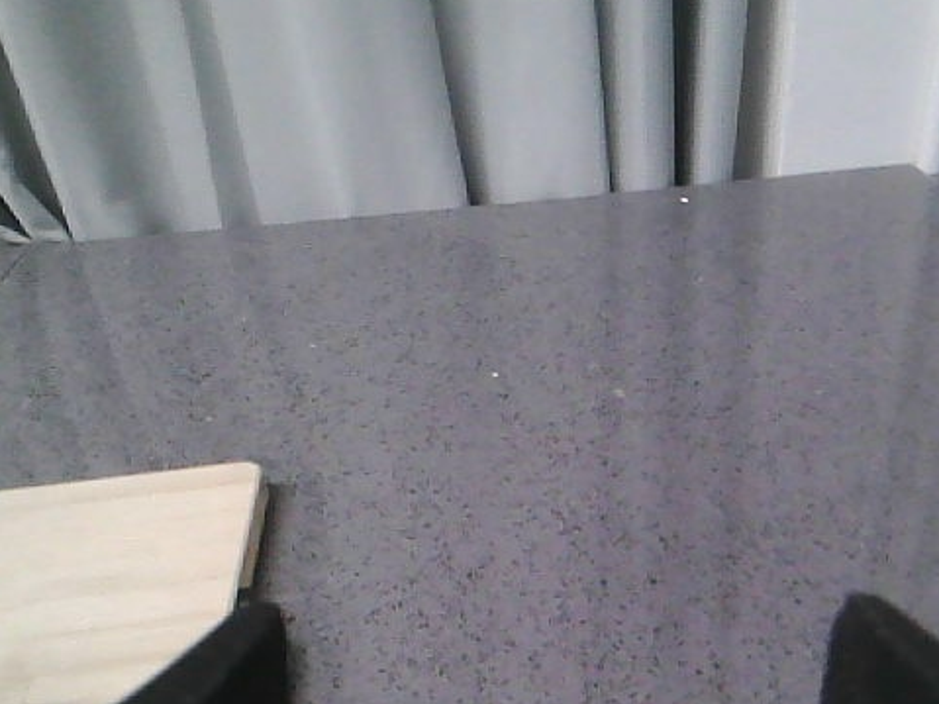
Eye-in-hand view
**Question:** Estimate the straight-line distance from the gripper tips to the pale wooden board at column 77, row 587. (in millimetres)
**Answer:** 333 millimeters

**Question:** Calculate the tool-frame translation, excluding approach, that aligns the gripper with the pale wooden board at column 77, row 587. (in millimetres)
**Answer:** left by 193 millimeters; down by 132 millimeters

